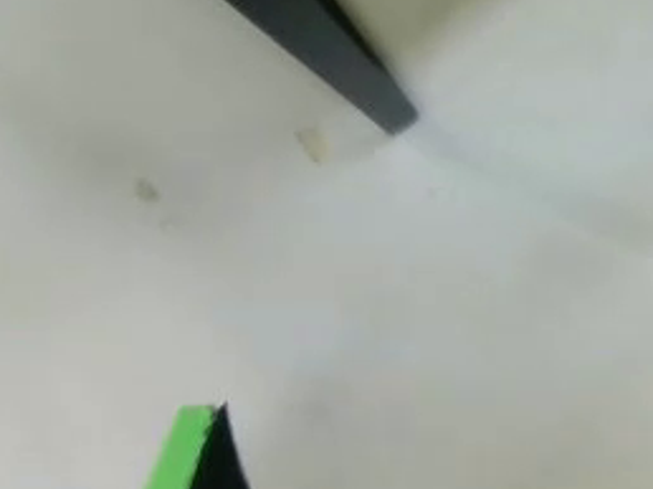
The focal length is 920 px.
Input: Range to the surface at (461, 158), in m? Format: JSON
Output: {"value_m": 0.283}
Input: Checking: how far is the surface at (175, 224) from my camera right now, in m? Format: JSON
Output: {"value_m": 0.305}
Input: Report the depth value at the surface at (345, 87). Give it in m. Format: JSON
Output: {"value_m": 0.227}
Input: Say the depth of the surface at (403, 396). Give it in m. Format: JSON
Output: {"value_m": 0.285}
